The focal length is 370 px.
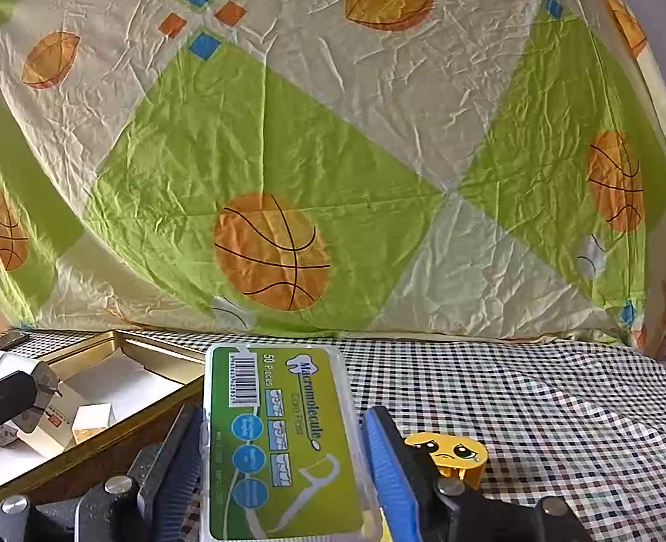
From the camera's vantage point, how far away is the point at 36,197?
474 millimetres

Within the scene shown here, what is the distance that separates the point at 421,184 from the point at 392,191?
3.9 cm

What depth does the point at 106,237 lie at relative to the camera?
1.608 feet

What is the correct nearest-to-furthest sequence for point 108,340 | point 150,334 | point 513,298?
point 108,340 < point 513,298 < point 150,334

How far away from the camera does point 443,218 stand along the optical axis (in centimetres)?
46.8

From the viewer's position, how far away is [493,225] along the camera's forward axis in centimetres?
46.7

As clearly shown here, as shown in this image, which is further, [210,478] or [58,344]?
[58,344]

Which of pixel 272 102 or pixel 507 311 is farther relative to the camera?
pixel 507 311

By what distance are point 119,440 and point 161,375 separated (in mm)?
180

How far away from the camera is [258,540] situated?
75 mm

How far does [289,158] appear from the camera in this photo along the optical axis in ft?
1.505

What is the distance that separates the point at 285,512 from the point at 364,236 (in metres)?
0.410

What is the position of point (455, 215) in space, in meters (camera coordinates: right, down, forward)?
(0.163, -0.075, 0.467)

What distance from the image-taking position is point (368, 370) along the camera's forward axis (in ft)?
1.383

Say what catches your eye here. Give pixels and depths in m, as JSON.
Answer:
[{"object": "tin", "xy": [157, 352], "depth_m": 0.371}, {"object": "green floss-pick box", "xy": [279, 385], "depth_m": 0.115}, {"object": "yellow face block", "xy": [449, 454], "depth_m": 0.220}]

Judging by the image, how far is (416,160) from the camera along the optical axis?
45.8 cm

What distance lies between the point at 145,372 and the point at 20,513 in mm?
372

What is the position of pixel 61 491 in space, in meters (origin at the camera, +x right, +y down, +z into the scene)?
(-0.167, 0.134, 0.151)
